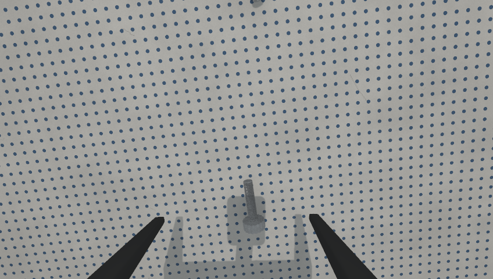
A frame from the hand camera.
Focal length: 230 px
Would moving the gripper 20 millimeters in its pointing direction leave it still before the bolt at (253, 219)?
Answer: Yes
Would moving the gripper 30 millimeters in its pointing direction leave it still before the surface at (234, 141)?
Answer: Yes
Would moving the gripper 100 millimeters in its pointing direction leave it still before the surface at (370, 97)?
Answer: No
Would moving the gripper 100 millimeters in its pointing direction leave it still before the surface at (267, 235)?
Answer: No
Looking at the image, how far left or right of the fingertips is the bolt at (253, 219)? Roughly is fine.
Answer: Close to 12 millimeters right.
